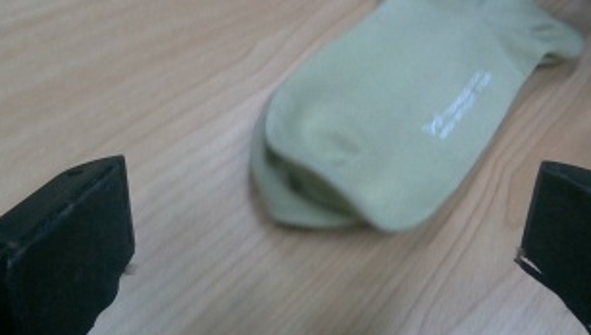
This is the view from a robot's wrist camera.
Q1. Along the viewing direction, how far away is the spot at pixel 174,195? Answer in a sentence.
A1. From where the picture was taken, the spot at pixel 174,195 is about 14.7 cm away.

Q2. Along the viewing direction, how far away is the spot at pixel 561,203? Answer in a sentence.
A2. From where the picture was taken, the spot at pixel 561,203 is about 8.1 cm away.

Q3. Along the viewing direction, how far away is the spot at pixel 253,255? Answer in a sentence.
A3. From where the picture was taken, the spot at pixel 253,255 is about 13.8 cm away.

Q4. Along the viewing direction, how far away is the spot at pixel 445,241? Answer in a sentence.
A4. From where the picture was taken, the spot at pixel 445,241 is about 14.9 cm away.

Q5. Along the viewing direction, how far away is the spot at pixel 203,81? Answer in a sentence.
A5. From where the picture was taken, the spot at pixel 203,81 is about 17.7 cm away.

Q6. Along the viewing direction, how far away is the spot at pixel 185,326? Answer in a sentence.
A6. From where the picture was taken, the spot at pixel 185,326 is about 12.4 cm away.

